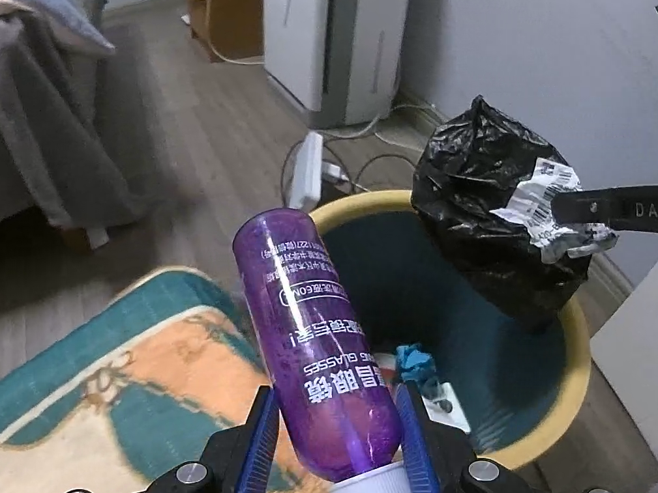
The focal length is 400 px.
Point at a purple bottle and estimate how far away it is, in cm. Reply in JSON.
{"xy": [334, 398], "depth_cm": 10.3}
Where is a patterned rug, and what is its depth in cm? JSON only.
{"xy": [128, 398], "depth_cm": 24.3}
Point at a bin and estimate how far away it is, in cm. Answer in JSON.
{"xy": [519, 383], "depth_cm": 34.1}
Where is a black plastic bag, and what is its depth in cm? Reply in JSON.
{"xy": [475, 160], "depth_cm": 23.5}
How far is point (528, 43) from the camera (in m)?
0.592
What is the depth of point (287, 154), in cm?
85.1
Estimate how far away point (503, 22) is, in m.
0.614
